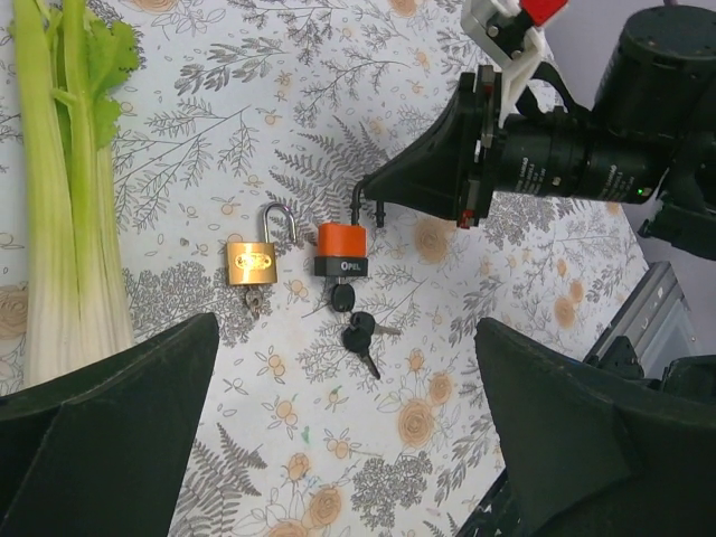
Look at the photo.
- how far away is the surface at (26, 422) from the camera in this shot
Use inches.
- 2.5 inches
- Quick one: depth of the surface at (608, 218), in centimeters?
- 61.6 centimeters
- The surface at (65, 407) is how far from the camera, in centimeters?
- 7.3 centimeters
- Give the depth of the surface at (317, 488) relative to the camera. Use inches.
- 13.1 inches
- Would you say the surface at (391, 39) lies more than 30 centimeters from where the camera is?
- yes
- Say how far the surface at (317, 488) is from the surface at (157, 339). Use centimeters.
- 26.1 centimeters
